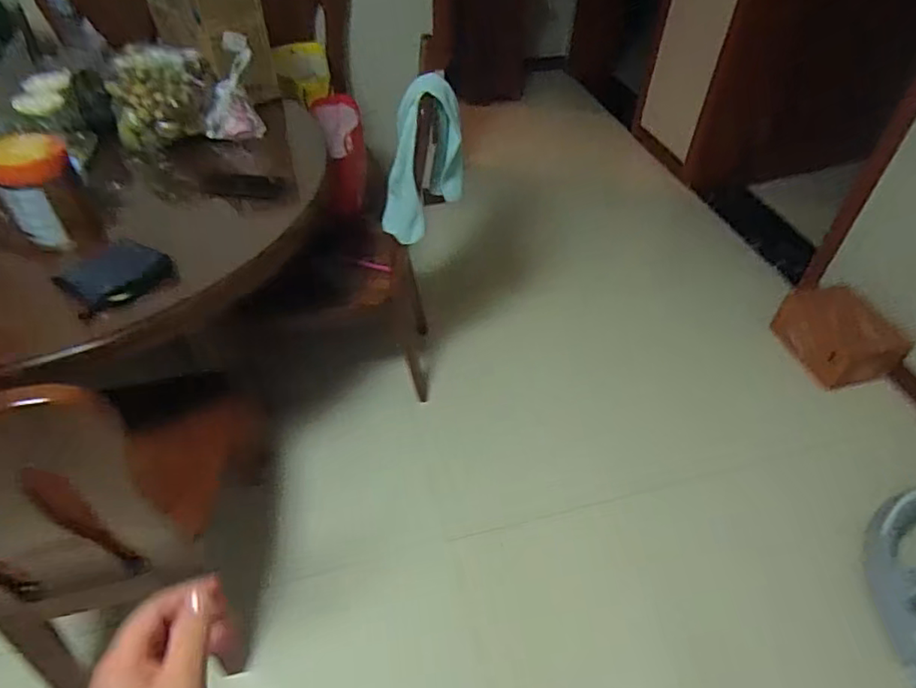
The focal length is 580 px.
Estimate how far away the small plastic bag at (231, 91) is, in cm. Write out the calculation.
Edges: (234, 32), (234, 141)
Actual size ≈ 28.2 cm
Size in the image = 141 - 32 = 109 px
Depth = focal length · actual size / size in the image = 580 · 28.2 / 109 = 150.1 cm
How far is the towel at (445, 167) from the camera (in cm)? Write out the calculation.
Edges: (436, 71), (412, 245)
Actual size ≈ 40.1 cm
Size in the image = √((436 - 412)² + (245 - 71)²) = 176 px
Depth = focal length · actual size / size in the image = 580 · 40.1 / 176 = 132.1 cm
